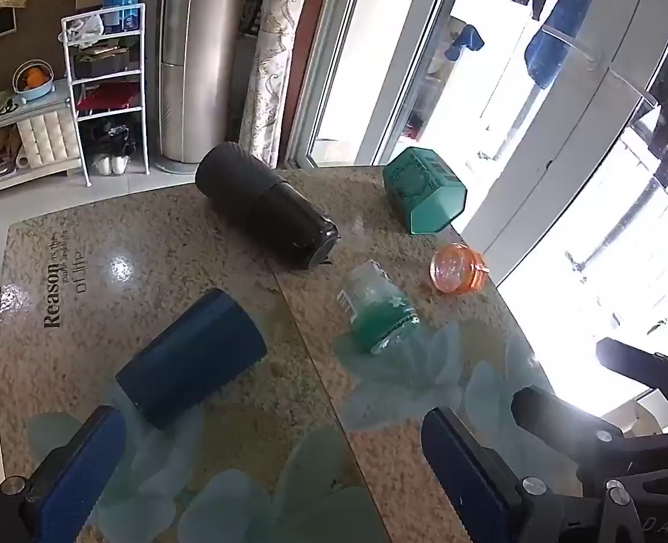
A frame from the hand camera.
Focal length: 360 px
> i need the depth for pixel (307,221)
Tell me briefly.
Estimated at 369 millimetres.
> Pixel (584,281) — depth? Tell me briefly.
It's roughly 1291 millimetres from the lens.
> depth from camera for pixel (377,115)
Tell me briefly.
I'd say 1109 millimetres.
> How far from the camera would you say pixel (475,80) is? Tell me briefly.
Approximately 1515 millimetres.
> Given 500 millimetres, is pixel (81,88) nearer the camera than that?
No.
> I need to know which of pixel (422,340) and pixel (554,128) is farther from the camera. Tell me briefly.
Pixel (554,128) is further.
